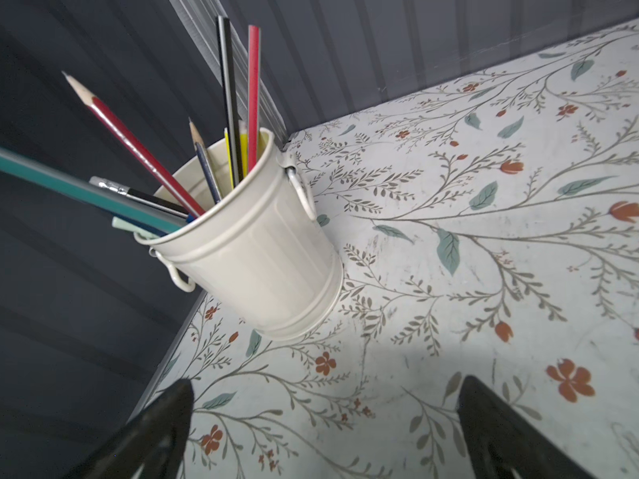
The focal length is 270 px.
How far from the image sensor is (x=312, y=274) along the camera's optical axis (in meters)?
0.187

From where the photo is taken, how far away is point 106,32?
0.312 m

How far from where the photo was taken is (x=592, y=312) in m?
0.134

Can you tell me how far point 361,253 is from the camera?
9.04 inches

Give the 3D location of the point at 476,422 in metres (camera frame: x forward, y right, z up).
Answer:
(0.083, 0.049, -0.054)

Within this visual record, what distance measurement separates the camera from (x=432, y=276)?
0.187m

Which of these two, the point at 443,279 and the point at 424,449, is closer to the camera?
the point at 424,449

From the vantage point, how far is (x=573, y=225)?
6.49 inches

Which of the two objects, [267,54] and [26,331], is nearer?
[26,331]

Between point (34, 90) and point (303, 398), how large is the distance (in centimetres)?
35.8

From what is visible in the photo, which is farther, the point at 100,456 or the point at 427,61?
the point at 427,61

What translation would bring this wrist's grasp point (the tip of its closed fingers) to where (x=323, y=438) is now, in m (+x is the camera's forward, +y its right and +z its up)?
(0.060, 0.001, -0.057)

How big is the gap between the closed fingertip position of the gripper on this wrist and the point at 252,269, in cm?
8.4

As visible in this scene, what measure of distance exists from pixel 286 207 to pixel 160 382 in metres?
0.198

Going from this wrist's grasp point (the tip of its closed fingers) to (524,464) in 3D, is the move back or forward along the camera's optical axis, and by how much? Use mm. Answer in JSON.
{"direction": "back", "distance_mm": 31}

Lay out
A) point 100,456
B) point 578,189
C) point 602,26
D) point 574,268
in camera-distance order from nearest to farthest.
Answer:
point 100,456 → point 574,268 → point 578,189 → point 602,26

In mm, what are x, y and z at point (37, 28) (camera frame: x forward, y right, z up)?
(263, -273, 191)

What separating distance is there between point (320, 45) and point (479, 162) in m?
0.295

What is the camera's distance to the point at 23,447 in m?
0.238

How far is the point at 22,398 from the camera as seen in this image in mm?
243

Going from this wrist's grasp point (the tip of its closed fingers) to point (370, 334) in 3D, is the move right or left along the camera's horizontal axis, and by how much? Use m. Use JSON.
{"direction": "right", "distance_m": 0.033}

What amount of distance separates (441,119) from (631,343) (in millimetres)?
246

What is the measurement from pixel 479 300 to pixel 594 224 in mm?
81

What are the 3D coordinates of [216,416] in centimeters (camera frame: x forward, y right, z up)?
(19.4, -7.4, -11.9)

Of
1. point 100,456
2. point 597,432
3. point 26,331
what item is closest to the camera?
point 100,456

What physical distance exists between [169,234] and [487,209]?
8.53 inches

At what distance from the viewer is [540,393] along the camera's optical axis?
125 mm
